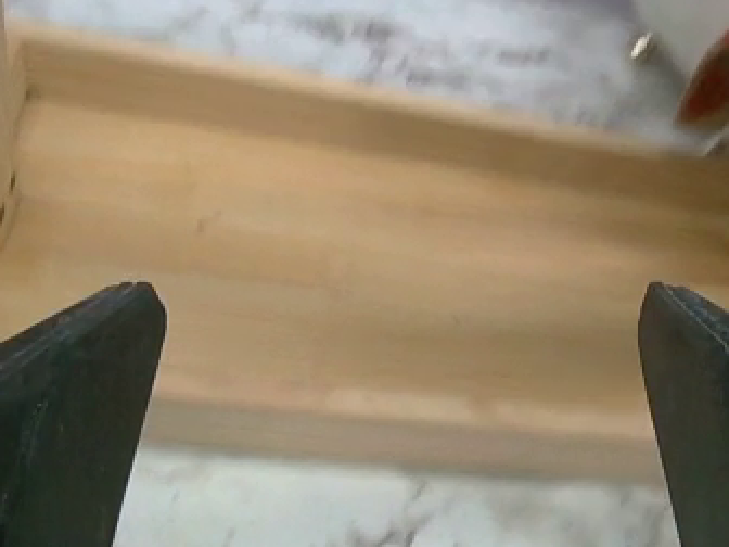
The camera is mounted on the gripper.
Not the pixel distance, the real one: how far is the surface at (220, 37) from the surface at (452, 83)? 7.2 in
Between the surface at (374, 27) and the surface at (419, 465), how far is it? 14.7 in
farther from camera: the surface at (419, 465) or the surface at (675, 244)? The surface at (675, 244)
The surface at (374, 27) is how far from the camera? 27.0 in
Checking: how far is the surface at (220, 37) from my camera right now? 24.9 in
What's the camera depth reading for the surface at (198, 111)? 22.3 in
how far away is the surface at (452, 83) from the camera in this shot 26.3 in
